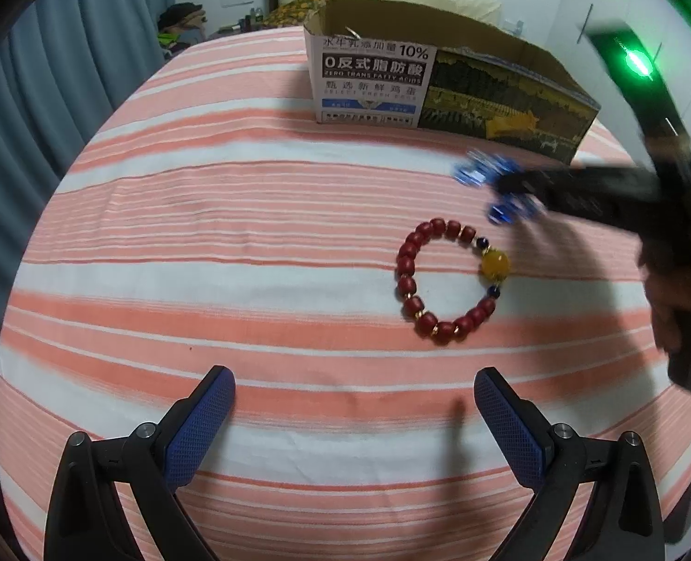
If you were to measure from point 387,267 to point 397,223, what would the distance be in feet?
0.102

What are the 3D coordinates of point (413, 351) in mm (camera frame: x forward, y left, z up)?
(130, -32, -33)

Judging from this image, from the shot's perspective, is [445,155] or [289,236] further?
[445,155]

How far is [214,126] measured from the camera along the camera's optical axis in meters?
0.212

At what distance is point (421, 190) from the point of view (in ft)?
0.593

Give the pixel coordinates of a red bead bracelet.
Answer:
[448, 280]

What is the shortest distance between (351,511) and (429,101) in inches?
10.64

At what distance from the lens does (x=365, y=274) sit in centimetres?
14.8

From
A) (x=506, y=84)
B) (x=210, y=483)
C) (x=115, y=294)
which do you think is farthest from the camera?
(x=506, y=84)

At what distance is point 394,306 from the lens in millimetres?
141

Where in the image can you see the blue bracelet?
[476, 171]

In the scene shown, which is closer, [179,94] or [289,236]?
[289,236]

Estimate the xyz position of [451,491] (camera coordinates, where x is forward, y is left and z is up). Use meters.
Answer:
(0.097, -0.047, -0.095)

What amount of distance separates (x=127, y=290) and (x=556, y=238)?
0.293 metres

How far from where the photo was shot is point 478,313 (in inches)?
5.28

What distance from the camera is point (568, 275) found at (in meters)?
0.157

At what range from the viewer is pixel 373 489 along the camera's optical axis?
0.099 metres

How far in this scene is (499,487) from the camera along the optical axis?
0.096 metres

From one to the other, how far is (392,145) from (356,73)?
0.212 ft

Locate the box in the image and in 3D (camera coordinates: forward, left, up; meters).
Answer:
(430, 87), at (0.181, -0.065, 0.151)
